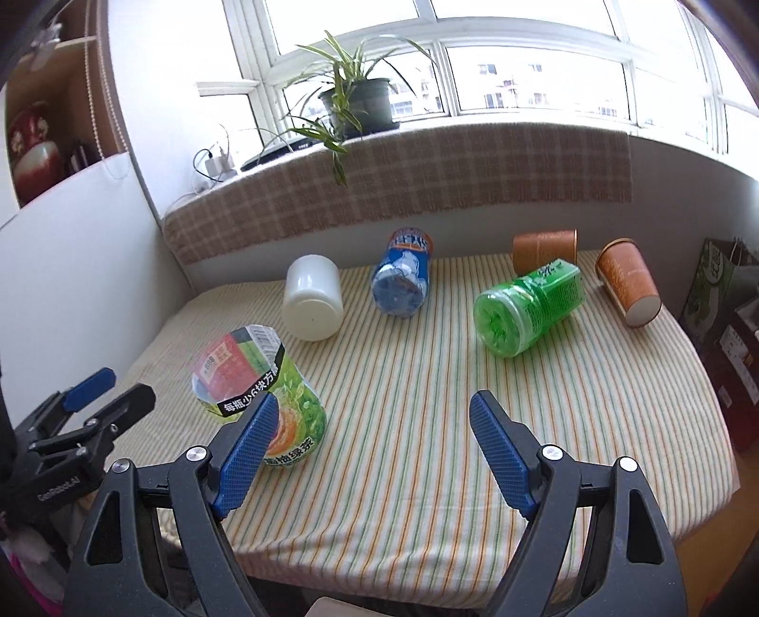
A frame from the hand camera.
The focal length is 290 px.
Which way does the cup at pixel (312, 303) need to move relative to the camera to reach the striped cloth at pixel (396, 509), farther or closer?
closer
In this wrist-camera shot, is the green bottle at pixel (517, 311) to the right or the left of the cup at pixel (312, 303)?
right
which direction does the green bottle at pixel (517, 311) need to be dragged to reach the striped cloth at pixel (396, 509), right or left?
left
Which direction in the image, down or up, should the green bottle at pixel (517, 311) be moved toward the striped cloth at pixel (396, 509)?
down
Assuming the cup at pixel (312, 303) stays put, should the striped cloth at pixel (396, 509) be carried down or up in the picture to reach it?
up
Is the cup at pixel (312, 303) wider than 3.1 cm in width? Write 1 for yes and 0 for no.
1
